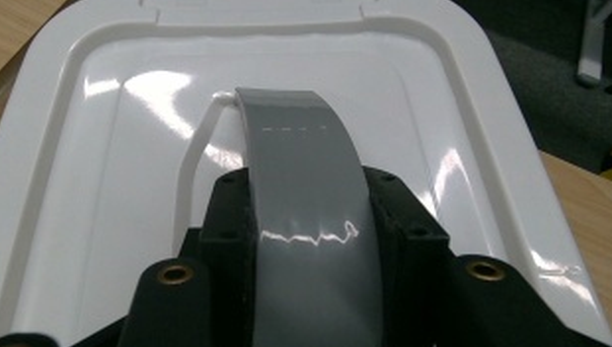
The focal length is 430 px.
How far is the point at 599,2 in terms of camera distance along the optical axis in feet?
5.689

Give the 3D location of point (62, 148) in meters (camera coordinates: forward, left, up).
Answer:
(0.167, 0.099, 0.010)

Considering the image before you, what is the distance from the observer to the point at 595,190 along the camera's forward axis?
0.363 metres

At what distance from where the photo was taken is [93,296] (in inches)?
5.23

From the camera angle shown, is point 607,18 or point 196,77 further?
point 607,18

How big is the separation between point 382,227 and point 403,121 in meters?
0.115

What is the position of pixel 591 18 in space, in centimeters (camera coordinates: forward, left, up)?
(165.0, -103.8, 56.8)

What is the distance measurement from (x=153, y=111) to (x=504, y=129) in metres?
0.147

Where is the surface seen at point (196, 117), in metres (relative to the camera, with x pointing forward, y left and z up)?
(0.179, 0.047, 0.024)

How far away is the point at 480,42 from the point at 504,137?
0.174 feet

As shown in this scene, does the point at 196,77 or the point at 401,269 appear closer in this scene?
the point at 401,269

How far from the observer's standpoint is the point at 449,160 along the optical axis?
183 millimetres

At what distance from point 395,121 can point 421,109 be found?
0.046 ft

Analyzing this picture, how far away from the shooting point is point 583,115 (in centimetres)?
140.8

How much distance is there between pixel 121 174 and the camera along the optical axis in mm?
165

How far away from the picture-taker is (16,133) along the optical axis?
6.23 inches

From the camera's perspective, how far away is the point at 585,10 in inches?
68.54

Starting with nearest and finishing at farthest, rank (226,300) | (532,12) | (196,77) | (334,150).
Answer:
(226,300) → (334,150) → (196,77) → (532,12)

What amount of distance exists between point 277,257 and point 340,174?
24mm

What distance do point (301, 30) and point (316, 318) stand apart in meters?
0.157

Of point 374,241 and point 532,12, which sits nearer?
point 374,241

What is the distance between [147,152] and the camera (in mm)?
170

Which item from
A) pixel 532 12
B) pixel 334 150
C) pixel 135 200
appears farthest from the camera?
pixel 532 12
